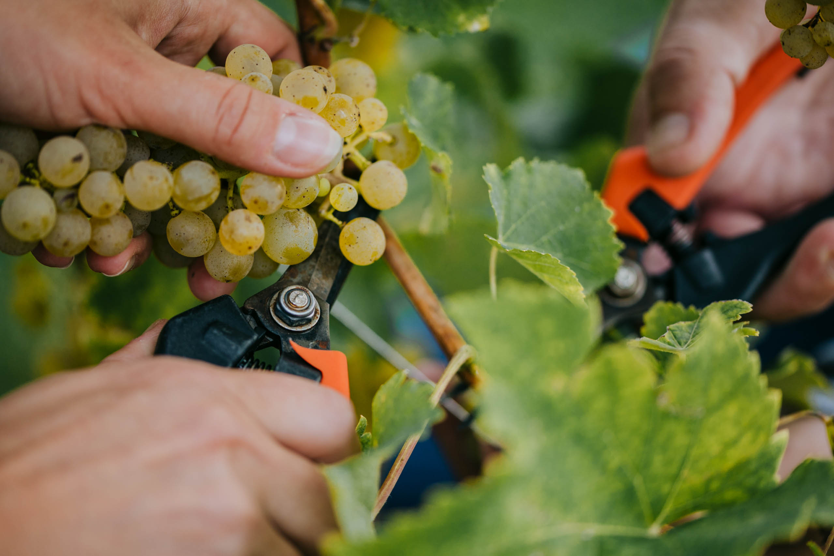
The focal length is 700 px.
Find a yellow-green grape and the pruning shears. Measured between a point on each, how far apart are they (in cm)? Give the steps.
Yellow-green grape: pixel (289, 236), depth ≈ 17.0 cm
Pruning shears: pixel (275, 319), depth ≈ 17.1 cm
Difference across the image ≈ 2.1 cm
Depth difference = 17.1 - 17.0 = 0.1 cm
Distance = √(difference across the image² + depth difference²) = √(2.1² + 0.1²) = 2.1 cm
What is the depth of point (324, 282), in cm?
18.4
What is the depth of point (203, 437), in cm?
12.1
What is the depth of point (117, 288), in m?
0.251
